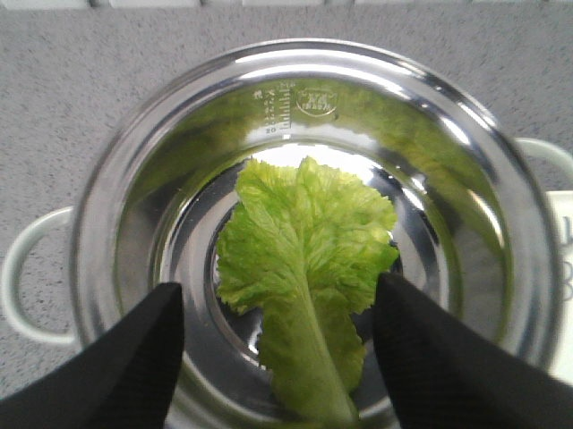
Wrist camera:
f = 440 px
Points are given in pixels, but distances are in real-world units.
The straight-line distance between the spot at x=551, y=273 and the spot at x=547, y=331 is three centimetres.
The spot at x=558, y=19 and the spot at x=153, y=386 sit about fifty-three centimetres from each other.
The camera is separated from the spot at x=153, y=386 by nine centimetres.
